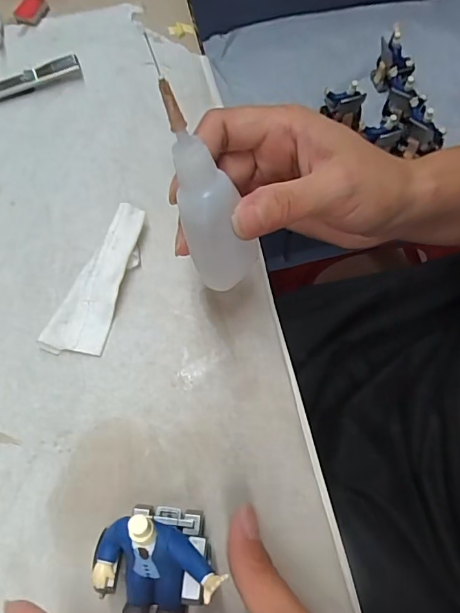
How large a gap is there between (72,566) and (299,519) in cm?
10.8

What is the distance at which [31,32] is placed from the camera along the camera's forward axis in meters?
0.371

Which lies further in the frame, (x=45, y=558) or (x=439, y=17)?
(x=439, y=17)

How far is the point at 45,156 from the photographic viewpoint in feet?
1.038

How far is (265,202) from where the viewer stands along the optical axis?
21.2 centimetres

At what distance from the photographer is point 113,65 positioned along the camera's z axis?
349 millimetres

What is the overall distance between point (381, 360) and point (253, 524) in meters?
0.206

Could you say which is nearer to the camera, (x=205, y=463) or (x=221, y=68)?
(x=205, y=463)

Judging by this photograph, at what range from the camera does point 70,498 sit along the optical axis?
212 millimetres

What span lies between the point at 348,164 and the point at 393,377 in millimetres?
174

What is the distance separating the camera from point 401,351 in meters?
0.340

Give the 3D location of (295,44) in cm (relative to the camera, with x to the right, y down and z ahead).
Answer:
(9.4, -37.0, 74.3)

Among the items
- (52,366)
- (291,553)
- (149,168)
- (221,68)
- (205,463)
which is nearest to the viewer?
(291,553)

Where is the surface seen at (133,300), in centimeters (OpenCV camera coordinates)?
(-5.5, -0.1, 26.2)

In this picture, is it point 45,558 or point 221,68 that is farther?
point 221,68

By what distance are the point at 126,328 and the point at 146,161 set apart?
0.378 ft

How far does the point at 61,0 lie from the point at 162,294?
276 mm

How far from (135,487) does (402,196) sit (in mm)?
193

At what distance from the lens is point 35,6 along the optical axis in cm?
38.6

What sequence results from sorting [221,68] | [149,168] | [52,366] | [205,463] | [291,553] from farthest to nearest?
1. [221,68]
2. [149,168]
3. [52,366]
4. [205,463]
5. [291,553]

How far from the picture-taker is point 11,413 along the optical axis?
23.2 centimetres

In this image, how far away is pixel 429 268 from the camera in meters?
0.368

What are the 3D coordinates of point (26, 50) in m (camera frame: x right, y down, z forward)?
(-0.149, -0.182, 0.366)
